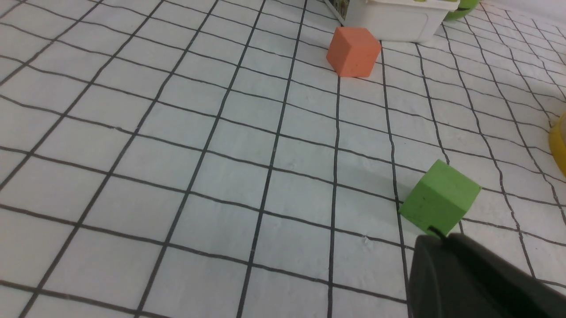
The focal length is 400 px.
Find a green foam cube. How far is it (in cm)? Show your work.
Position in the image: (439, 198)
Edges: (419, 228), (460, 172)
Apparent span = √((460 - 419)² + (228 - 172)²) = 69 px
Actual span ≈ 4.9 cm
Distance from the camera = focal length × actual span / apparent span = 400 × 4.9 / 69 = 28.4 cm
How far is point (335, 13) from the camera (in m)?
0.490
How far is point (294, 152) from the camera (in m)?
0.309
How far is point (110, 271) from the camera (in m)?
0.205
